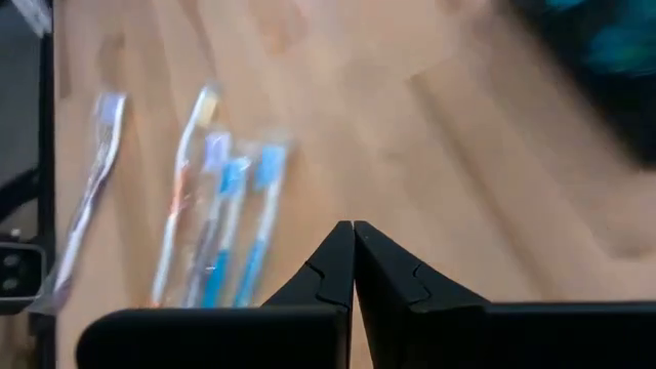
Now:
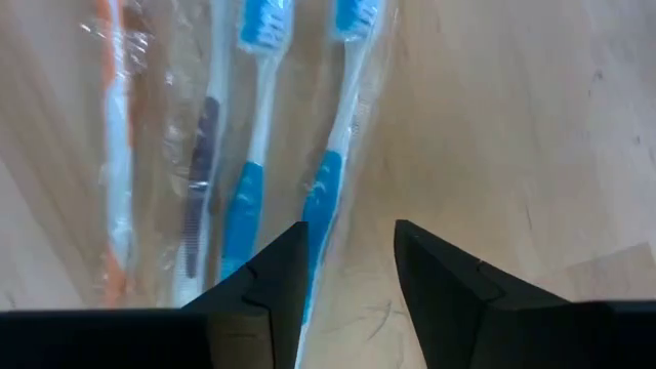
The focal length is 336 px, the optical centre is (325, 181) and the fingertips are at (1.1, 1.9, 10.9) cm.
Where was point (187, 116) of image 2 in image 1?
[196, 230]
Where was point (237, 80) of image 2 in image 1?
[220, 209]
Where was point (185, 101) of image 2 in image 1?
[197, 222]
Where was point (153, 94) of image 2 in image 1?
[185, 220]
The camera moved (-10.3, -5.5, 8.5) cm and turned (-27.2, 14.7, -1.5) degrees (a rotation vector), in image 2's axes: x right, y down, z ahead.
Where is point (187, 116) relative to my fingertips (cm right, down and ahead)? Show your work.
Match in image 1: (196, 230)
Lens distortion: small
With the camera's turn undone = (196, 230) rotated by (27.2, -14.7, 1.5) degrees = (72, 54)
Disparity in x = 72 − 187 = -115 px
Pixels from centre = 72 − 325 = -253 px
Depth = (focal length × move right − pixels from centre × move ahead) ÷ disparity = (336 × (-10.3) − (-253) × 8.5) ÷ (-115) = (-3460.8 − (-2150.5)) ÷ (-115) = -1310.3 ÷ (-115) = 11.4 cm
Right of the camera = (x − centre x) × depth ÷ focal length = (187 − 325) × 11.4 ÷ 336 = -4.7 cm
Down from the camera = (y − centre y) × depth ÷ focal length = (116 − 181) × 11.4 ÷ 336 = -2.2 cm
Offset = (right, down, depth) − fingertips = (-4.7, -2.2, 11.4) − (1.1, 1.9, 10.9) = (-5.8, -4.1, 0.5) cm
Would closing now pinch that exact spot? no
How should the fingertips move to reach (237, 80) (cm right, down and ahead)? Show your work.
Match in image 1: (220, 209)
Lens distortion: small
With the camera's turn undone = (220, 209) rotated by (27.2, -14.7, 1.5) degrees = (100, 29)
Disparity in x = 100 − 237 = -137 px
Pixels from centre = 100 − 325 = -225 px
Depth = (focal length × move right − pixels from centre × move ahead) ÷ disparity = (336 × (-10.3) − (-225) × 8.5) ÷ (-137) = (-3460.8 − (-1912.5)) ÷ (-137) = -1548.3 ÷ (-137) = 11.3 cm
Right of the camera = (x − centre x) × depth ÷ focal length = (237 − 325) × 11.3 ÷ 336 = -3.0 cm
Down from the camera = (y − centre y) × depth ÷ focal length = (80 − 181) × 11.3 ÷ 336 = -3.4 cm
Offset = (right, down, depth) − fingertips = (-3.0, -3.4, 11.3) − (1.1, 1.9, 10.9) = (-4.1, -5.3, 0.4) cm
Would closing now pinch that exact spot? no
